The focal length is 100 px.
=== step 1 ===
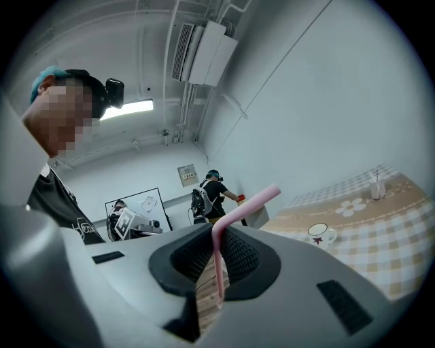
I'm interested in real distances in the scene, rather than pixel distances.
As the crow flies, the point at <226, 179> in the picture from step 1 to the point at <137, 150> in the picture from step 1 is 8 ft.
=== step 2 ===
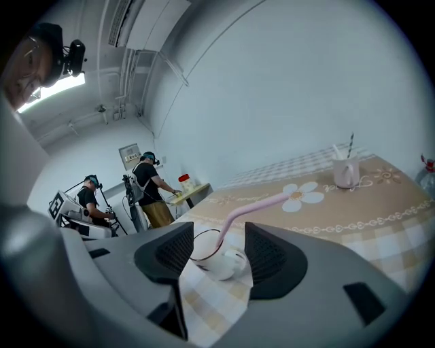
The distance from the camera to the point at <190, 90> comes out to 4 ft.
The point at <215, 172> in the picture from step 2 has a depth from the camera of 5 ft.
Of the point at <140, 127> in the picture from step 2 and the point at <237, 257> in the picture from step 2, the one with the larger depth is the point at <140, 127> in the picture from step 2.
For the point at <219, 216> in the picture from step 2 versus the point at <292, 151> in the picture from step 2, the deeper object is the point at <292, 151> in the picture from step 2.
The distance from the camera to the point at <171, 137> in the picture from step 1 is 9 ft.
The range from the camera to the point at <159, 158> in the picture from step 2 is 8 ft.
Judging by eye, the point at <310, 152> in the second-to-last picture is 3 ft from the camera.
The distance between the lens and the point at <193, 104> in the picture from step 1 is 7 ft.
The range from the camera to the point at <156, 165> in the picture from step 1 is 8 ft.
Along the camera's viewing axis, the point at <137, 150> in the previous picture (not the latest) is 8 ft out.
